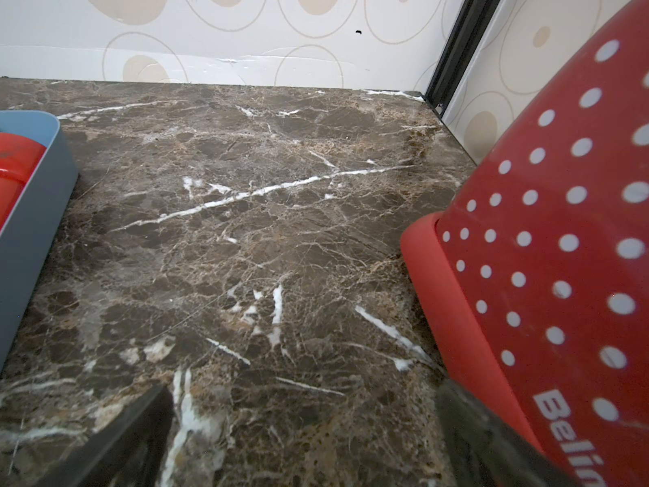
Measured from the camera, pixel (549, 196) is 12 cm away.
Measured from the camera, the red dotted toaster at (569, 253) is 11 cm away.
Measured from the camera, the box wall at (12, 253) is 14 cm away.
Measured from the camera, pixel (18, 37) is 29 cm away.
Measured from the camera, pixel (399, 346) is 18 cm away.
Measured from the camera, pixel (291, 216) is 23 cm away.
